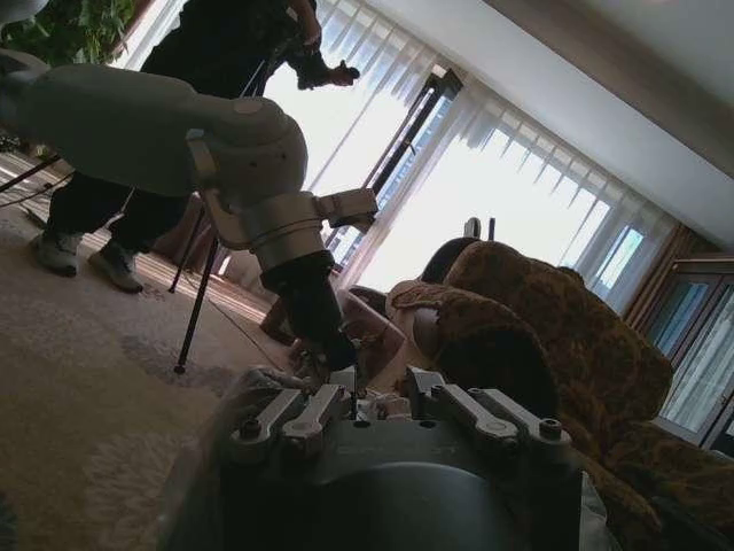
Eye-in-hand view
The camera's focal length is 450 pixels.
How much distance separates the camera from the spot at pixel [442, 222], in feet? Answer in JSON.
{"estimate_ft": 11.8}

How much distance separates the camera from the spot at pixel [453, 60], in feet? Answer in JSON.
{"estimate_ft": 11.1}

How much distance separates the camera from the spot at pixel [419, 354], in feet? Answer in JSON.
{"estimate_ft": 4.3}

How much distance separates the camera from the spot at pixel [23, 398], in feet? Answer in JSON.
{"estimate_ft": 2.8}

How much distance separates the camera from the spot at pixel [140, 300], in feet? Answer in JSON.
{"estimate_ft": 5.9}

